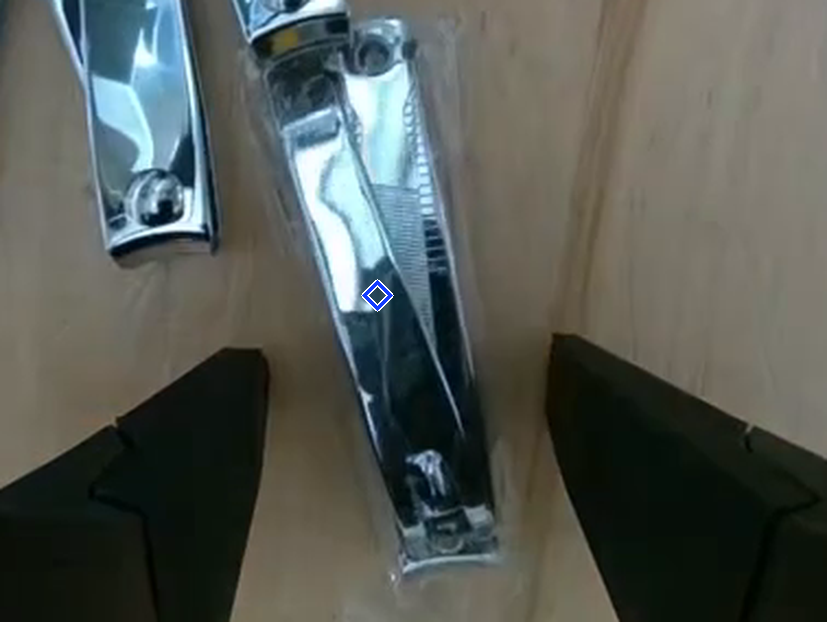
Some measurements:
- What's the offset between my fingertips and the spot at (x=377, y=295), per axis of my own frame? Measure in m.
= 0.005 to the left, 0.013 up and 0.005 back
